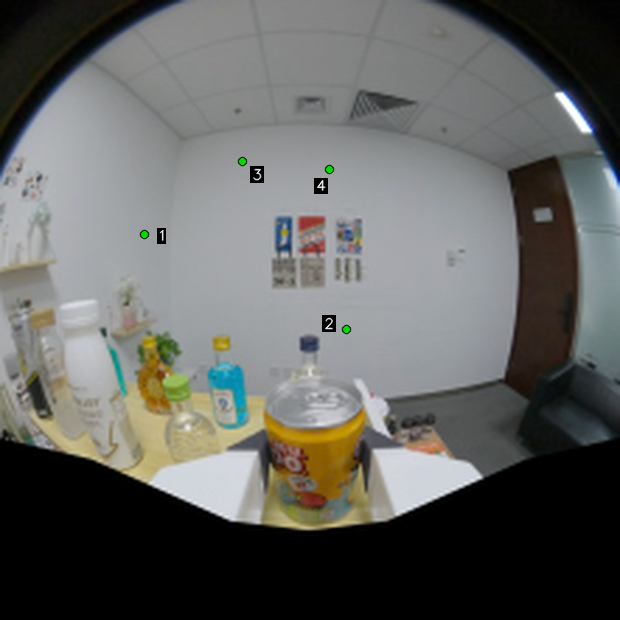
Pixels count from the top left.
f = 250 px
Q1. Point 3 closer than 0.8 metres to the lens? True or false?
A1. false

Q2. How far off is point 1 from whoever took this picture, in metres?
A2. 1.43 metres

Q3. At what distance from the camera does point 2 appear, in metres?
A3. 1.98 metres

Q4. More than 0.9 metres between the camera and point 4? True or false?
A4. true

